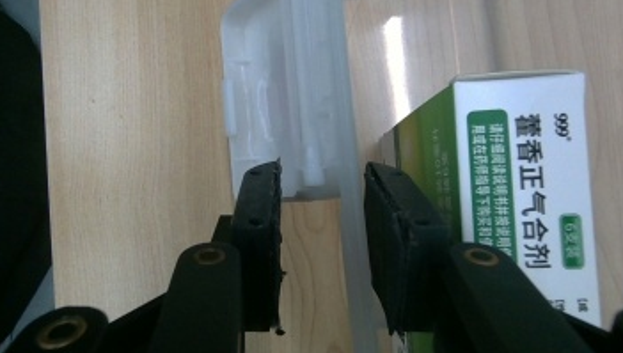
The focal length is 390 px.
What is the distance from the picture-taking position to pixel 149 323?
0.065m

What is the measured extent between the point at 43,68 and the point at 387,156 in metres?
0.174

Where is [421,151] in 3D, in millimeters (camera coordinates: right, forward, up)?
(27, 99, 6)

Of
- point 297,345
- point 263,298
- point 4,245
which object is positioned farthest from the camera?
point 4,245

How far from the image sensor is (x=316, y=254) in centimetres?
18.0

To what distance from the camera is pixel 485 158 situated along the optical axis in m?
0.088

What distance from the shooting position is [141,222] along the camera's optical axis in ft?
0.593

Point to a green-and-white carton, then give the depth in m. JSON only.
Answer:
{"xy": [528, 188], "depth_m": 0.086}

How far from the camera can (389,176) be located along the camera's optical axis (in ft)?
0.305

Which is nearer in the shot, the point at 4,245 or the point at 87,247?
the point at 87,247

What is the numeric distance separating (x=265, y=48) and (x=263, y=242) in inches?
2.91

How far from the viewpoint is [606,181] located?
180 millimetres

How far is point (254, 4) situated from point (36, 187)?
0.766 feet

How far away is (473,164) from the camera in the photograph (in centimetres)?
8.8

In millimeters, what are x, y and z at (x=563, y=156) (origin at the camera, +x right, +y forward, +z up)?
(55, 86, 4)

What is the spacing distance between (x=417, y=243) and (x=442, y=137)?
3.7 cm

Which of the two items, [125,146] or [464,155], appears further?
[125,146]

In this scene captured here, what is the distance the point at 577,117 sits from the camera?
0.284ft
